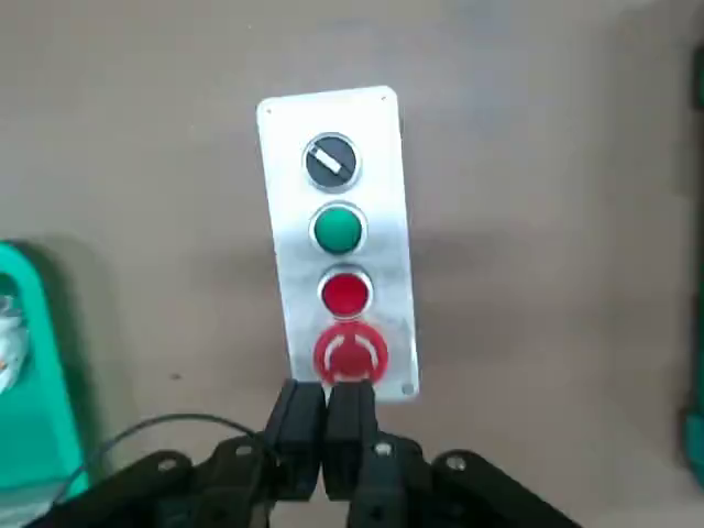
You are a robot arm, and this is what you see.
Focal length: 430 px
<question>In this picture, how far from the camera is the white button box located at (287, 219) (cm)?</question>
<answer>22.1 cm</answer>
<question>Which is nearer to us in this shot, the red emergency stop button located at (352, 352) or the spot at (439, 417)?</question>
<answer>The red emergency stop button located at (352, 352)</answer>
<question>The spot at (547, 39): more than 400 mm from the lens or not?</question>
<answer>No</answer>
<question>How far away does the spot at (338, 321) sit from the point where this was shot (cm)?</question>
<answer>22.6 cm</answer>
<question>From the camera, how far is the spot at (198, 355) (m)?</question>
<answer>0.312 m</answer>
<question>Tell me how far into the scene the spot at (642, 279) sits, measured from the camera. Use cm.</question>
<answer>29.4 cm</answer>
